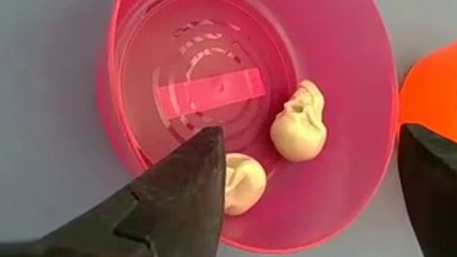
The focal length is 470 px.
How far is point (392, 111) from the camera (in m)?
0.19
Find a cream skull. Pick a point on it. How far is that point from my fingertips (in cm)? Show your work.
Where the fingertips would meet: at (308, 152), depth ≈ 10.9 cm
Cream skull: at (299, 130), depth ≈ 19.1 cm
Ahead = object depth - fingertip depth = 19.1 - 10.9 = 8.2 cm
Right of the fingertips ≈ 0.4 cm
Down from the fingertips ≈ 0.5 cm
Straight-line distance = √(ahead² + right² + down²) = √(8.2² + 0.4² + 0.5²) = 8.2 cm
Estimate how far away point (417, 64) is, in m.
0.27
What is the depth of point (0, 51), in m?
0.15
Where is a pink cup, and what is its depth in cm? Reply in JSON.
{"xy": [247, 16], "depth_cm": 20.8}
